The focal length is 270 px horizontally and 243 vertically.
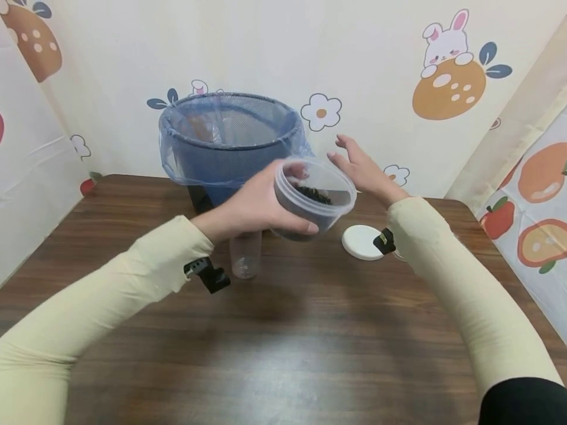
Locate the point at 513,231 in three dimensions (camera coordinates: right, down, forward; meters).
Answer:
(0.512, 0.047, 0.616)

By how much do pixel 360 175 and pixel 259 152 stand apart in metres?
0.159

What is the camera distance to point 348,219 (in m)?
0.685

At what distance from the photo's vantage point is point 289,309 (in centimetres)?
48.3

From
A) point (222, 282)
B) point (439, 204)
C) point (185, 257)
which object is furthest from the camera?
point (439, 204)

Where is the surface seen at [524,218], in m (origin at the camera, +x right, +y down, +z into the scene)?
(0.519, 0.015, 0.594)

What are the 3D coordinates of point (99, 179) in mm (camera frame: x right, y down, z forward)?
(-478, -96, 708)

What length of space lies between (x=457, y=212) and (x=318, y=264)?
45.4 centimetres

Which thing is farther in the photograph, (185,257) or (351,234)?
(351,234)

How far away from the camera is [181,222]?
0.925 feet

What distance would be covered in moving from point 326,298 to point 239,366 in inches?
7.57

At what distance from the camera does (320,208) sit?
0.979ft

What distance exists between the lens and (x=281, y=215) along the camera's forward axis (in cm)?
29.4

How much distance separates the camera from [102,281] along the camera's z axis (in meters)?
0.259

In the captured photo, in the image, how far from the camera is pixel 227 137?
1.980 feet

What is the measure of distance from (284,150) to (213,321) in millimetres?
336

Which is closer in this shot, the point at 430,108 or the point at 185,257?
the point at 185,257

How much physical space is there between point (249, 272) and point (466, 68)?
0.605 meters

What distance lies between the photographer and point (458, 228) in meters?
0.705

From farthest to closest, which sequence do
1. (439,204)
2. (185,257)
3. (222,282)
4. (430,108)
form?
(439,204), (430,108), (222,282), (185,257)

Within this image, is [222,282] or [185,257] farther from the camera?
[222,282]

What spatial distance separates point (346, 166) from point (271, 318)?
307mm

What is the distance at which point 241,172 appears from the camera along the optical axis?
45.4 centimetres
